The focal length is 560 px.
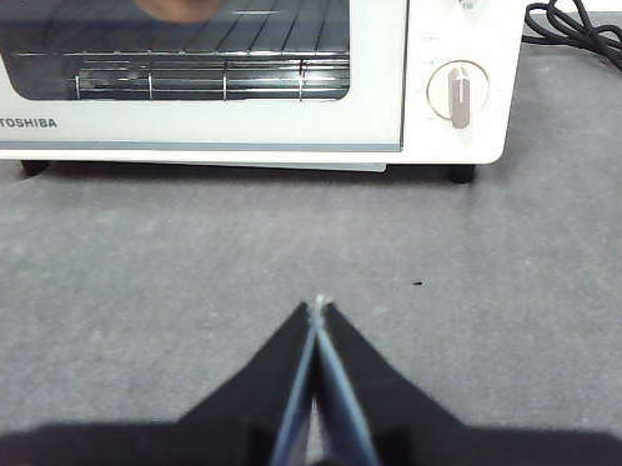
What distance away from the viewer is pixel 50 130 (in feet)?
1.258

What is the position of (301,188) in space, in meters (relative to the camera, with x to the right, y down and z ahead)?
(-0.007, -0.032, 0.399)

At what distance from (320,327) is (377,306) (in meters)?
0.192

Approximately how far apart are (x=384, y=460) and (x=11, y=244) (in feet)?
1.143

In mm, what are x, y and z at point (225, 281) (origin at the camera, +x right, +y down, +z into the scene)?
(-48, 28, 322)

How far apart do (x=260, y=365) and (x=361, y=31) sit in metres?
0.269

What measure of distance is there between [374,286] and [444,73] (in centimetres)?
13.3

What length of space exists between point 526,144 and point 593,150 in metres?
0.049

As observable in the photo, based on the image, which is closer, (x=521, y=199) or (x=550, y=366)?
(x=550, y=366)

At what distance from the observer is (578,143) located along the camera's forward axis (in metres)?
0.437

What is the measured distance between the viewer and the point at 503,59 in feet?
1.054

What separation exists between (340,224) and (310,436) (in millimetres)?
153

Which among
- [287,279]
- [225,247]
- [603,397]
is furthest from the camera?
[225,247]

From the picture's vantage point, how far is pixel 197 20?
33.3cm

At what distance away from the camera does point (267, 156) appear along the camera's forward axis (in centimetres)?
37.5

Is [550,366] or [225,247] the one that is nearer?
[550,366]

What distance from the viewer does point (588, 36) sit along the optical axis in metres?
0.574

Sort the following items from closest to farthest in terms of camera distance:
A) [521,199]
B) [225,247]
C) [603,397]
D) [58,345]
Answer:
[603,397], [58,345], [225,247], [521,199]

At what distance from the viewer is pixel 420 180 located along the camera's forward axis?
1.318 feet

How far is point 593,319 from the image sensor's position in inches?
11.36

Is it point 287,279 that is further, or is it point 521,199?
point 521,199

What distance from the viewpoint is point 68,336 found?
29.3 centimetres

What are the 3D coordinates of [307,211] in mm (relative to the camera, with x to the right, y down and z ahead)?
(-2, -14, 374)
